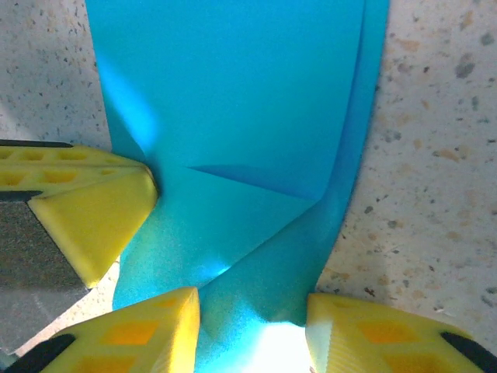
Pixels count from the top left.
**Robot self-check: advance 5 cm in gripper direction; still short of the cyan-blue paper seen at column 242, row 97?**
no

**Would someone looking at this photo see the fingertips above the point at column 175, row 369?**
yes

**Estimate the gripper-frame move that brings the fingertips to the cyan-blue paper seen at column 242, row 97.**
left by 0.4 cm; up by 5.7 cm; forward by 2.3 cm

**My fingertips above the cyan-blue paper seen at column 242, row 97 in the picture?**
no

